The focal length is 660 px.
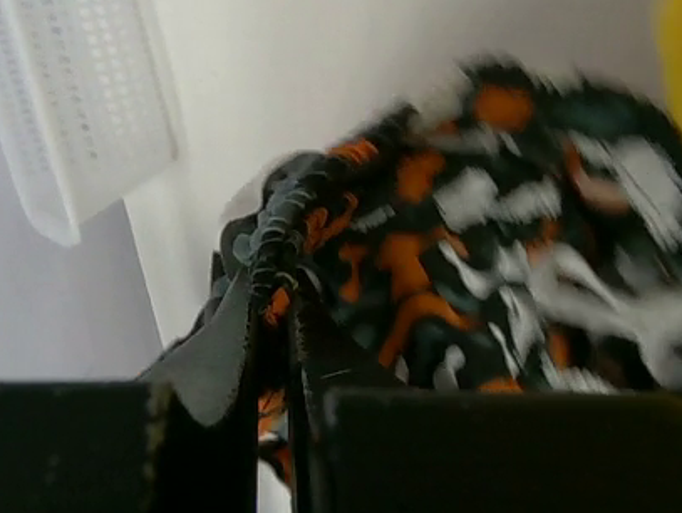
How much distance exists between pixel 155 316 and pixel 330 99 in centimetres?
52.8

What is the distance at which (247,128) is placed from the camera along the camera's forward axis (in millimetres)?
434

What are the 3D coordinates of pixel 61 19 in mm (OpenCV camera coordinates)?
(-202, -172, 433)

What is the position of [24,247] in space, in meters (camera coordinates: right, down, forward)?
(-0.355, -0.010, 0.690)

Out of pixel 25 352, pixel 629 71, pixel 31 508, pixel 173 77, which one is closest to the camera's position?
pixel 31 508

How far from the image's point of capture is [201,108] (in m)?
0.478

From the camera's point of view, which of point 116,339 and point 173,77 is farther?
point 116,339

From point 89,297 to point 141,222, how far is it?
12.2cm

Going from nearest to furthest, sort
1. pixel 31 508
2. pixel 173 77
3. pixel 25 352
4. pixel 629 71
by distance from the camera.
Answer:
1. pixel 31 508
2. pixel 629 71
3. pixel 173 77
4. pixel 25 352

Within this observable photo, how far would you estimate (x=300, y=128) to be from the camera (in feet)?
1.252

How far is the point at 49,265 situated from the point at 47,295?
36mm

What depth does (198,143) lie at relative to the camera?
50.6 centimetres

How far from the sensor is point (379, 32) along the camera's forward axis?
300 mm

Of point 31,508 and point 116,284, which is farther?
point 116,284

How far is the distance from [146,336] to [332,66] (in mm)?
563

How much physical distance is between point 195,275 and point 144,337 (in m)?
0.224

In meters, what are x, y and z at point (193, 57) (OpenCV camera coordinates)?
(-0.110, -0.150, 0.464)

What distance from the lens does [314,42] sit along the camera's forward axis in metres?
0.342

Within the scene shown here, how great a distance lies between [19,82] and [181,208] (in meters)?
0.224

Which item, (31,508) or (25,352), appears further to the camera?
(25,352)

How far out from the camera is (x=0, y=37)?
0.595m

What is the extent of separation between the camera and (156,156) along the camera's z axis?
1.653 feet

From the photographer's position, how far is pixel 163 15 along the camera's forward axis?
1.581 feet
